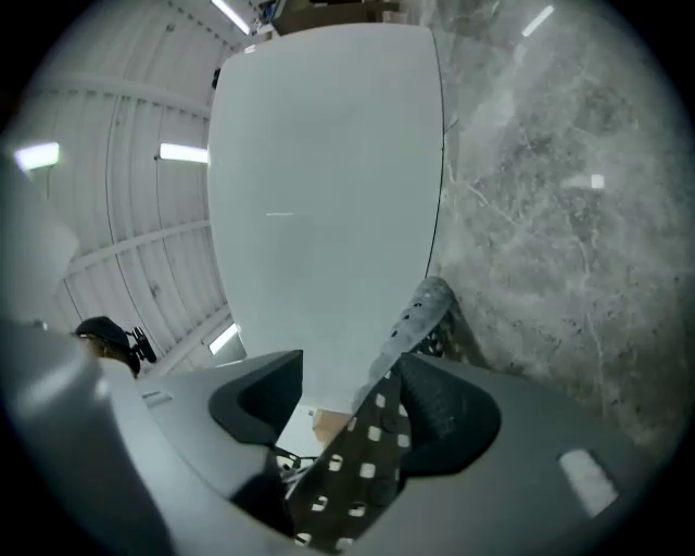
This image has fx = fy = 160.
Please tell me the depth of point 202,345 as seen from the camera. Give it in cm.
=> 225.5 centimeters.
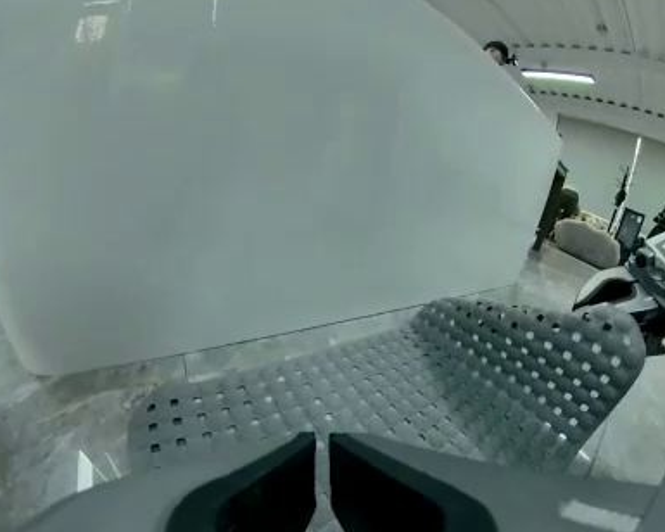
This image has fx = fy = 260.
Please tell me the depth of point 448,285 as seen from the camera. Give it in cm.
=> 65.2 centimeters.
